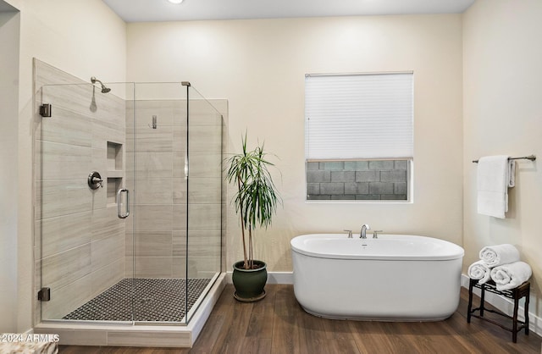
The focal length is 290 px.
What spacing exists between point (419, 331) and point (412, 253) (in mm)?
797

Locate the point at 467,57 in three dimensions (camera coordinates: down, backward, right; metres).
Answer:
(-1.20, -2.91, 1.98)

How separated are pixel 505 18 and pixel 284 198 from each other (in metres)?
2.47

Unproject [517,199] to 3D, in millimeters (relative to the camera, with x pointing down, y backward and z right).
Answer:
(177, -2291, 1946)

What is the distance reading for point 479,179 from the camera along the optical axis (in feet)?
8.38

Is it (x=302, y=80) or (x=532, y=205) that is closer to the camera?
(x=532, y=205)

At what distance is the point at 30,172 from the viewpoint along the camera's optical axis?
193cm

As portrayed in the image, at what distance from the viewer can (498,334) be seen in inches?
81.6

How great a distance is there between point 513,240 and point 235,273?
7.61 feet

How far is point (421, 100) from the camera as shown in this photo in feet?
9.88

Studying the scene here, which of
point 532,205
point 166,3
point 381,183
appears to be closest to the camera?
point 532,205

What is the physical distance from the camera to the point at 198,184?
2.39m

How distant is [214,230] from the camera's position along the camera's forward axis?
2.82 metres

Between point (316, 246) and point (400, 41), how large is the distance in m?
2.30

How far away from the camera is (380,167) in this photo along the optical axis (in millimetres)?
3662

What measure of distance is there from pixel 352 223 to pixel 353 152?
74 cm

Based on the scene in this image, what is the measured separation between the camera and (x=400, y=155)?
10.0 feet

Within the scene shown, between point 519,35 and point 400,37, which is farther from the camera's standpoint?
point 400,37

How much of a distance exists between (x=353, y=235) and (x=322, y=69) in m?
1.76

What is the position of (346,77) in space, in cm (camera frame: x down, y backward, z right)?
(-106, -309, 81)

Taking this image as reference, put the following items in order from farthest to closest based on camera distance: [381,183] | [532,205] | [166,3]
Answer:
[381,183] > [166,3] > [532,205]

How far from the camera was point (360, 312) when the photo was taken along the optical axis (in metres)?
2.24

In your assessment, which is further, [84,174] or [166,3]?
[166,3]
